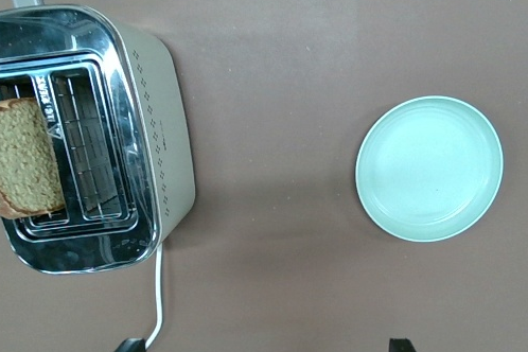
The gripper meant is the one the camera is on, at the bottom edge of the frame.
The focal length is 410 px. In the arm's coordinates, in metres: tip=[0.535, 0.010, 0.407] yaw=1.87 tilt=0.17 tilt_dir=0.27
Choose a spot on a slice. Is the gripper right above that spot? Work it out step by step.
Slice: pixel (10, 156)
Spot straight below the gripper: (288, 160)
Offset right in the image ≈ -0.235 m
Offset up in the image ≈ 0.048 m
Image right, in the arm's axes = (cos(yaw), sin(yaw)) = (cos(1.87), sin(1.87)) = (-0.295, 0.956)
Image up, in the arm's axes = (-sin(yaw), cos(yaw)) = (-0.956, -0.295)
Move = offset right × image right + offset up × image up = -0.235 × (-0.295, 0.956) + 0.048 × (-0.956, -0.295) = (0.023, -0.239) m
Goal = tip + move = (0.535, 0.010) + (0.023, -0.239) = (0.558, -0.229) m
Length of the move = √(0.023² + (-0.239)²) = 0.240 m
Lined up (within 0.02 m)? 0.240 ≥ 0.02, so no
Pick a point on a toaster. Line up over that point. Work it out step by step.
Toaster: pixel (99, 75)
Spot straight below the gripper: (288, 160)
Offset right in the image ≈ -0.161 m
Offset up in the image ≈ 0.113 m
Image right, in the arm's axes = (cos(yaw), sin(yaw)) = (cos(1.87), sin(1.87)) = (-0.295, 0.956)
Image up, in the arm's axes = (-sin(yaw), cos(yaw)) = (-0.956, -0.295)
Move = offset right × image right + offset up × image up = -0.161 × (-0.295, 0.956) + 0.113 × (-0.956, -0.295) = (-0.061, -0.187) m
Goal = tip + move = (0.535, 0.010) + (-0.061, -0.187) = (0.474, -0.177) m
Length of the move = √((-0.061)² + (-0.187)²) = 0.197 m
Already lined up (within 0.02 m)? 0.197 ≥ 0.02, so no
